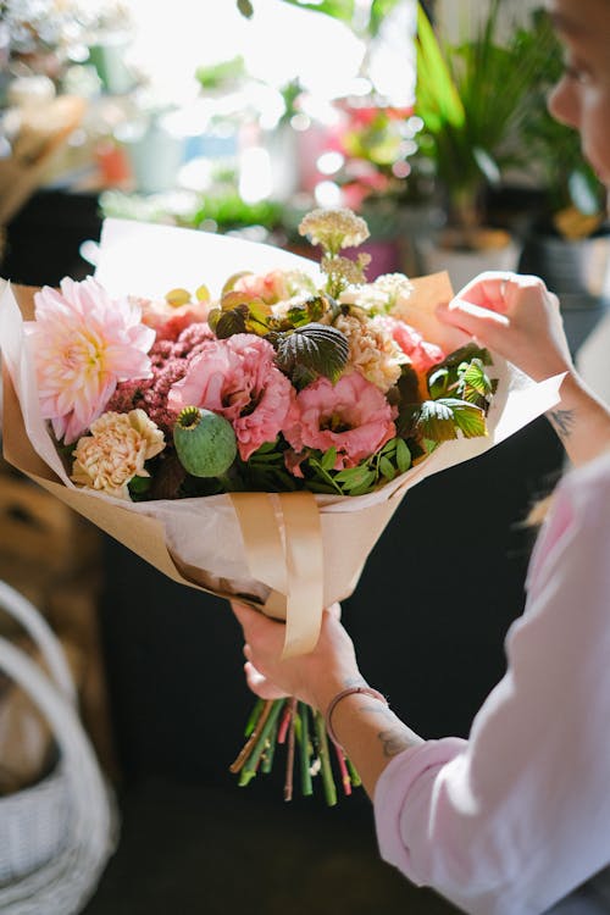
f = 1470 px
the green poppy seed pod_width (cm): 4.4
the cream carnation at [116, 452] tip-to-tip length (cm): 7.3
